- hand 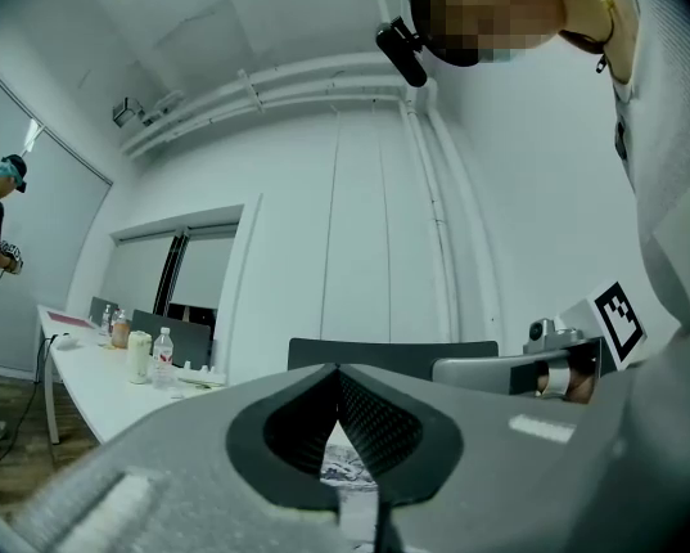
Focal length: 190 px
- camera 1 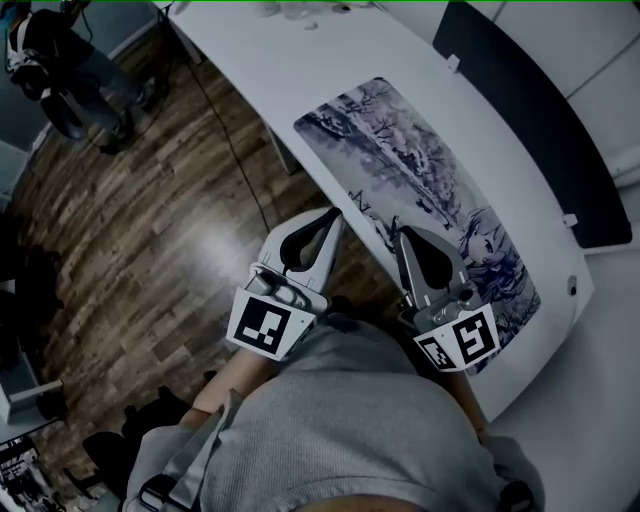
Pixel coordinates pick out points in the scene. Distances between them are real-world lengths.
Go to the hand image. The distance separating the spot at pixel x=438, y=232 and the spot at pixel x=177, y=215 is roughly 180 cm.
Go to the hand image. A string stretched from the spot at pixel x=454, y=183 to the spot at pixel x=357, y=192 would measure 58 cm.
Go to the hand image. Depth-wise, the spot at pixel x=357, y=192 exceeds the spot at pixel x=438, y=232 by 20 cm.
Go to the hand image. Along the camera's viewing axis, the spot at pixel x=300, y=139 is 127 cm out.
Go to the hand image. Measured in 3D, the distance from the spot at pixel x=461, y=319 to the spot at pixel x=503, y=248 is 47 cm.
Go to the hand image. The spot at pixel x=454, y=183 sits 100 cm from the camera.
